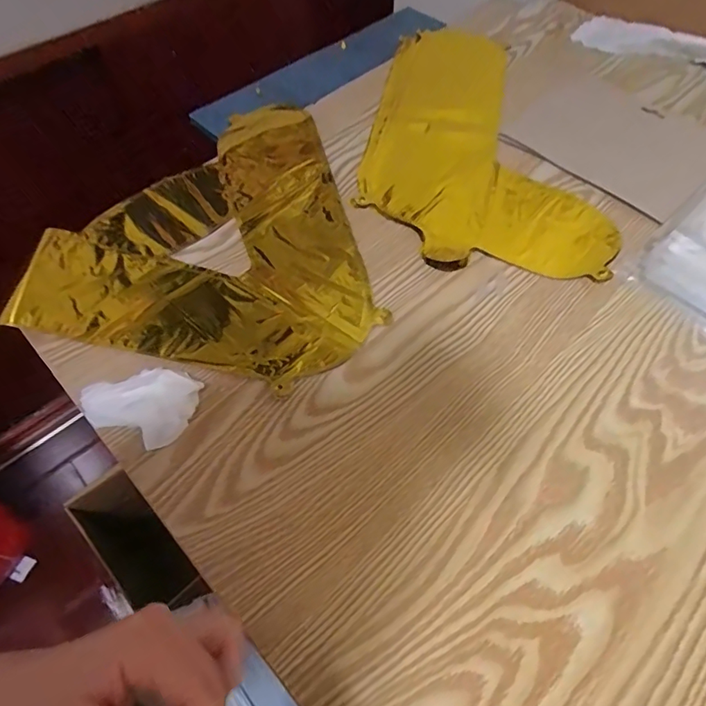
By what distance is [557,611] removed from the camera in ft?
0.966

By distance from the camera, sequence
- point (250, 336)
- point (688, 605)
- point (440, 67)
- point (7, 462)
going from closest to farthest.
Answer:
point (688, 605)
point (250, 336)
point (440, 67)
point (7, 462)

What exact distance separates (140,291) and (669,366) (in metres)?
0.449

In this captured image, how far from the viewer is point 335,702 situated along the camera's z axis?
26.9cm

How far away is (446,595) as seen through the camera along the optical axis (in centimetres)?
29.9

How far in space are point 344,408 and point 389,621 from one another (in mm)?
145

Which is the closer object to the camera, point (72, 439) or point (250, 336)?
point (250, 336)

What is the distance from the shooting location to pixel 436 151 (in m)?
0.539

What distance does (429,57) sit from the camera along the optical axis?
25.35 inches

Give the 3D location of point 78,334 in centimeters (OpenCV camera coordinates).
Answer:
(-23.1, -1.5, 40.7)

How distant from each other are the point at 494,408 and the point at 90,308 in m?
0.349

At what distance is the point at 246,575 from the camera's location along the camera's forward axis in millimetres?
304

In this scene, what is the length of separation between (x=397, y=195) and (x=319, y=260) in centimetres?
12.1

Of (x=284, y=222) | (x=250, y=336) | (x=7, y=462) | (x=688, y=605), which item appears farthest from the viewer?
(x=7, y=462)

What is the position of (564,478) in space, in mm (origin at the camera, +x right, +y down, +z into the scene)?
(148, 88, 339)

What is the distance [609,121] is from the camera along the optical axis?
570 mm

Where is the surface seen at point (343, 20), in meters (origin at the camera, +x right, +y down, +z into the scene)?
(-0.020, -0.696, 1.015)

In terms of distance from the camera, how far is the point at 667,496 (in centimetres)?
33.2

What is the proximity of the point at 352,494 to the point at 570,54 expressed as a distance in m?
0.642

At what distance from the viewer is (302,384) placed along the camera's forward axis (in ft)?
1.245

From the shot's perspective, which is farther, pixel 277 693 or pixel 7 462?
pixel 7 462

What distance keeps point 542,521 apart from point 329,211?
33.5 cm

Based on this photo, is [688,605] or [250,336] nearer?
[688,605]
